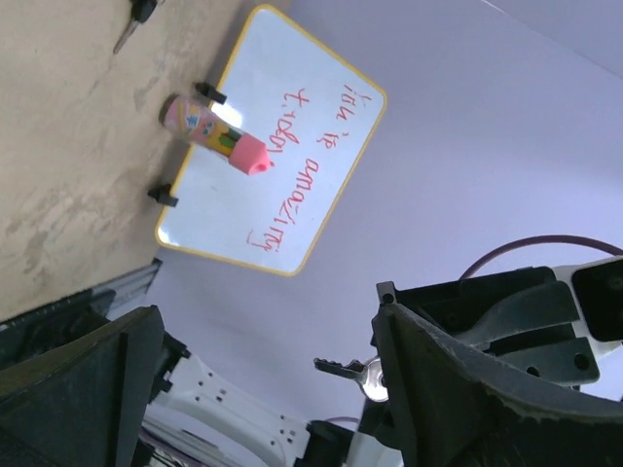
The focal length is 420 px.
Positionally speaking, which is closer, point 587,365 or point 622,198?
point 587,365

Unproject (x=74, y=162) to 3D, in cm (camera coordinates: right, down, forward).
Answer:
(-20.8, -6.2, 35.5)

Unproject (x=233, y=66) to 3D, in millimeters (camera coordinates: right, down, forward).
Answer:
(-101, -213, 530)

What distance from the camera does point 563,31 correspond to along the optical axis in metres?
0.773

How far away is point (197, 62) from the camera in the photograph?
491 mm

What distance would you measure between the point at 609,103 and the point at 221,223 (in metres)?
0.757

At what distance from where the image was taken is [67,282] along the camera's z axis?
47.1 centimetres

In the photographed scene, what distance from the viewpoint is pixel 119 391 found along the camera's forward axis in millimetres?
104

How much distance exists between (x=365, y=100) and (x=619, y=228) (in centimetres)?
56.2

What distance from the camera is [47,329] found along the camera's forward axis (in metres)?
0.458

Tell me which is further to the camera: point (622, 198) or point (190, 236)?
point (622, 198)

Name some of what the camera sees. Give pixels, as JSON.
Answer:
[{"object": "small silver key", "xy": [357, 374]}]

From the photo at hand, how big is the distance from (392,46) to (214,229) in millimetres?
493

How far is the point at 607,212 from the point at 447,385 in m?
0.912

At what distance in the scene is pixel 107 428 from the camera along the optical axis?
97 millimetres

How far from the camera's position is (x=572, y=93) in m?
0.807

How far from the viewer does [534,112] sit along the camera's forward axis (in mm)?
808

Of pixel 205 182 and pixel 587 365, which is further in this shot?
pixel 205 182
